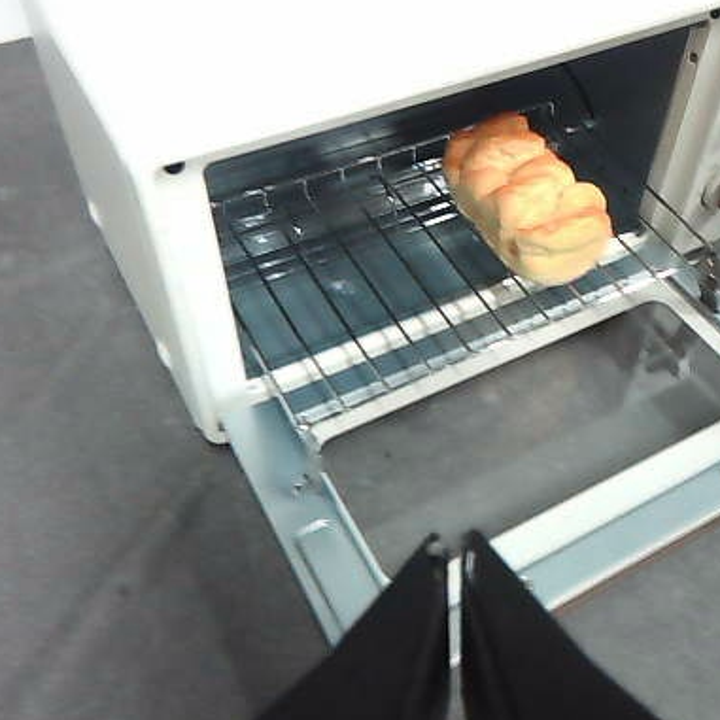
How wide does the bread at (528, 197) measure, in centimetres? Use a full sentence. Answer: The breadth of the bread at (528, 197) is about 5.8 cm.
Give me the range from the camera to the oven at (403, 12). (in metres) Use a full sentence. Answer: Seen from the camera, the oven at (403, 12) lies at a depth of 0.366 m.
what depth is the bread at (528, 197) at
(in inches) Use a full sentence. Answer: The bread at (528, 197) lies at roughly 16.7 in from the camera.
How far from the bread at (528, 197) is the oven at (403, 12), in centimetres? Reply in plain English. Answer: Straight-line distance, the oven at (403, 12) to the bread at (528, 197): 10.7 cm.
